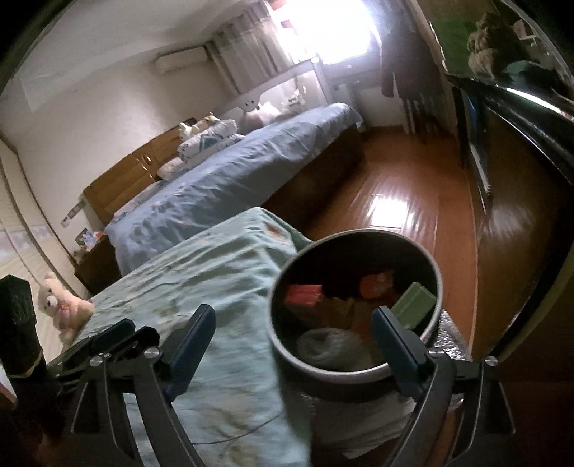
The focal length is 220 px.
Q: Quick one: depth of the spot at pixel (455, 210) (feet)? Leave out the unit.
A: 2.8
Q: Quick one: depth of the spot at pixel (165, 135) (feet)? Leave out the unit.
A: 7.1
Q: distance from camera to the spot at pixel (365, 149) (feet)? Leave out the unit.
A: 6.0
Q: Of the spot at pixel (272, 72) and the spot at pixel (351, 125), which is a longer way from the camera?
A: spot at pixel (272, 72)
Q: Are the camera and the spot at pixel (360, 208) separated by more than 6 ft? Reply YES or NO.
A: NO
Q: Is the spot at pixel (406, 92) less than 9 ft away from where the picture was taken? Reply YES or NO.
A: YES
Q: What's the as-the-crow-flies distance from the spot at pixel (455, 210) to the spot at pixel (351, 125) (feet)? Leave out the unit.
A: 3.3
Q: how far is the spot at pixel (406, 92) from the spot at pixel (360, 208) in real life
Measure in feet. Leave out the unit.
A: 4.1
